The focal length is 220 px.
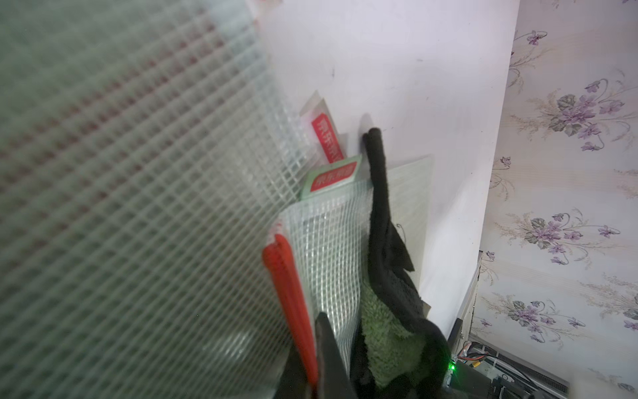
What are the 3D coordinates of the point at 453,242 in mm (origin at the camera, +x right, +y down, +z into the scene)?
(190, 59, 308)

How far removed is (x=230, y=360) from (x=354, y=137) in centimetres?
9.1

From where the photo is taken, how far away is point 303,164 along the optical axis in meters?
0.079

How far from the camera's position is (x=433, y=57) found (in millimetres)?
140

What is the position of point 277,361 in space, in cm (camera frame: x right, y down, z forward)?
(-1.6, 6.4, 9.2)

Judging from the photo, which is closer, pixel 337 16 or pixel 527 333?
pixel 337 16

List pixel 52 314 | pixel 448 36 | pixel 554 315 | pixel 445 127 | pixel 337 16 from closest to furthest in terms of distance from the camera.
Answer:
pixel 52 314 → pixel 337 16 → pixel 448 36 → pixel 445 127 → pixel 554 315

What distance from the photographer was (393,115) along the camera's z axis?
0.117m

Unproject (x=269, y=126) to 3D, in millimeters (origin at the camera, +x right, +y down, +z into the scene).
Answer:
(-14, -20, 67)

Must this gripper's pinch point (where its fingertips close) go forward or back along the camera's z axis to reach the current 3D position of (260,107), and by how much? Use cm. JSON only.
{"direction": "back", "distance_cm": 3.2}

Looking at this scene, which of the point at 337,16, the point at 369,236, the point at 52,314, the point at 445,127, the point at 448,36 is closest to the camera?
the point at 52,314

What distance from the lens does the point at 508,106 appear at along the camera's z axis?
48.1cm

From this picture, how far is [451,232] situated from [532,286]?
48.1 centimetres

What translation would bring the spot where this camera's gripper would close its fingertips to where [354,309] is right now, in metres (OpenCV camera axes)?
(0.022, 0.009, 0.031)

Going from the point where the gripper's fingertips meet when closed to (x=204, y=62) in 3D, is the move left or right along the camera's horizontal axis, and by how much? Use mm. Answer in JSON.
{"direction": "left", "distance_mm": 26}

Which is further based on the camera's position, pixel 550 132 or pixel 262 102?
pixel 550 132

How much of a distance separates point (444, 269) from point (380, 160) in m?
0.260

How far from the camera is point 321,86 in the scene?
3.06 inches

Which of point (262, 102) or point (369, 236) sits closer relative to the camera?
point (262, 102)

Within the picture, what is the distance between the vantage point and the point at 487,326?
0.662 meters

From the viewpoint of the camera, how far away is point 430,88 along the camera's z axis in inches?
5.71

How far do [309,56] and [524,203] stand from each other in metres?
0.657

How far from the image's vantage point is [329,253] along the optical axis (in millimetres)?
100

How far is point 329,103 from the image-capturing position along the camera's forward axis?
8.2 cm

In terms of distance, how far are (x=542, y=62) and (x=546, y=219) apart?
30.9cm

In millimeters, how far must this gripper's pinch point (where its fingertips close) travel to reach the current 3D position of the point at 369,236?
49

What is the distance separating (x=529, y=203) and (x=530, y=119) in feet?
0.573
